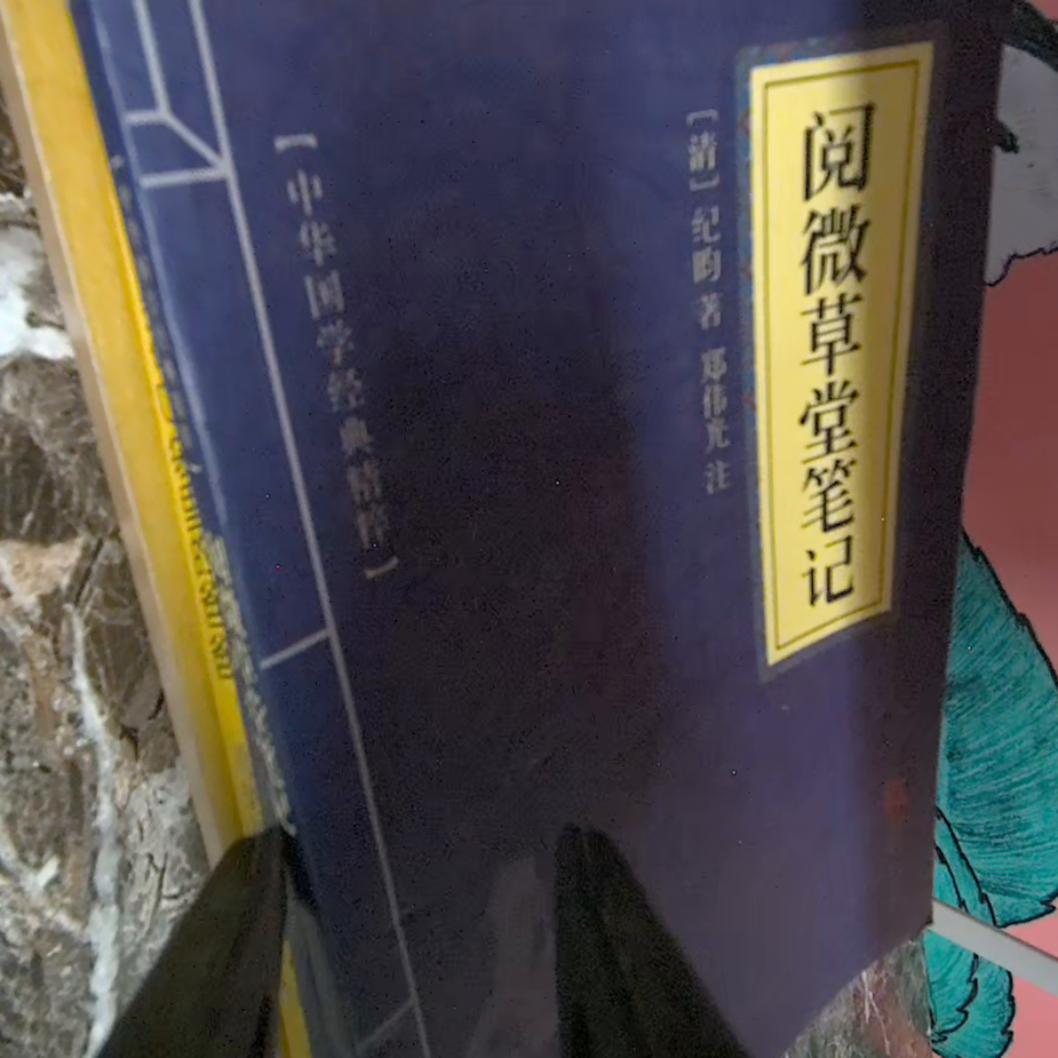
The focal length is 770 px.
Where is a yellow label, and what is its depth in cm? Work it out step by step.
Position in the image: (841, 109)
Opposite edges: (839, 54), (846, 625)
Apparent span = √((846 − 839)² + (625 − 54)²) = 571 px
Actual span ≈ 8.9 cm
Distance from the camera = focal length × actual span / apparent span = 770 × 8.9 / 571 = 12.0 cm
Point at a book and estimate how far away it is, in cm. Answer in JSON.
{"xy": [558, 232], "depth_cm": 10.1}
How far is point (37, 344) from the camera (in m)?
0.140
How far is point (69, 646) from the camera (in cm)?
14.6
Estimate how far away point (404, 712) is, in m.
0.099
